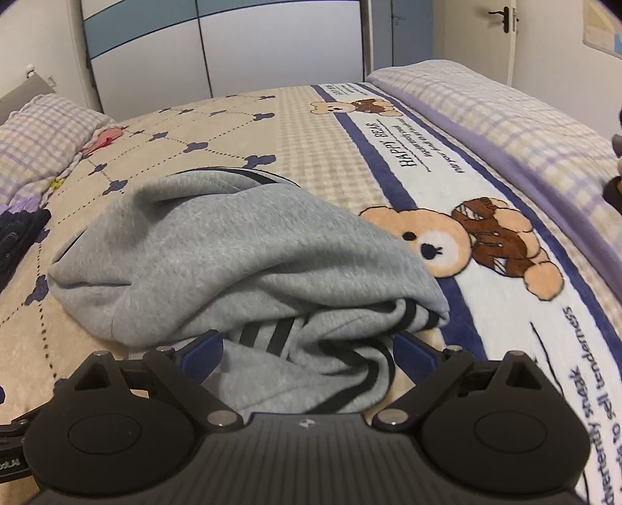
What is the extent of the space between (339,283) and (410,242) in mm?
144

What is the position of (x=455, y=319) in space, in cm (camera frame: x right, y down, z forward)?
(12.4, 4.7, 21.5)

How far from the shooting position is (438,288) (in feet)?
0.560

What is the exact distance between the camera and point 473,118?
18.68 inches

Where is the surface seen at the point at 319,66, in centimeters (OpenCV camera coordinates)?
(7.0, -107.3, 131.2)

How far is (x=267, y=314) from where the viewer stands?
17.8 centimetres

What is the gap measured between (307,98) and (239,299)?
830 mm

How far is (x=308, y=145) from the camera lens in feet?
1.655

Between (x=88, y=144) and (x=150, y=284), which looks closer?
(x=150, y=284)

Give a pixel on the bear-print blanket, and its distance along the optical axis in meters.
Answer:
[459,249], 0.267 meters

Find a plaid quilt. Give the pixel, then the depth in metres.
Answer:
(505,128), 0.395 metres

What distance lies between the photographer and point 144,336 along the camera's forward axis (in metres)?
0.171

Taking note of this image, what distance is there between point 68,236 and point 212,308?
0.411m

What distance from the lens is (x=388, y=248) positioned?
180mm

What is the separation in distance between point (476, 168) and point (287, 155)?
0.325m

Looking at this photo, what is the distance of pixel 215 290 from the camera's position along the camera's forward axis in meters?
0.167

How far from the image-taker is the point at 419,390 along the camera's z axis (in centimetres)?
6.6

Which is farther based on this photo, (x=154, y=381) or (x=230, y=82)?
(x=230, y=82)

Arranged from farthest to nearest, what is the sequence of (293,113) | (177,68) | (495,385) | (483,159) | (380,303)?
(177,68) → (293,113) → (483,159) → (380,303) → (495,385)
